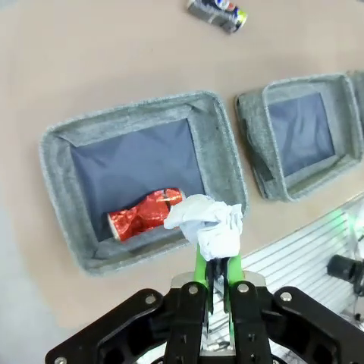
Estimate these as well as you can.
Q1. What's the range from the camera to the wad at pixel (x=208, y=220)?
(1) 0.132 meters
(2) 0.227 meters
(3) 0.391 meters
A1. 1

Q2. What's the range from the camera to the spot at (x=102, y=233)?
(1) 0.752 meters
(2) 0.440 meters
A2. 2

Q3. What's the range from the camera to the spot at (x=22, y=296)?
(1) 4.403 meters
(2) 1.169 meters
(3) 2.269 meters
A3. 2

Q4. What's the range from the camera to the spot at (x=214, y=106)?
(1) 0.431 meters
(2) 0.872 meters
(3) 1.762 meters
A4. 1

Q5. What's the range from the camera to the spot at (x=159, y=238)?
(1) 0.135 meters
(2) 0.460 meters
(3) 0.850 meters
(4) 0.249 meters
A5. 2

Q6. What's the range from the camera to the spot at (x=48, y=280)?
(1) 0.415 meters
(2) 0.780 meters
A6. 1

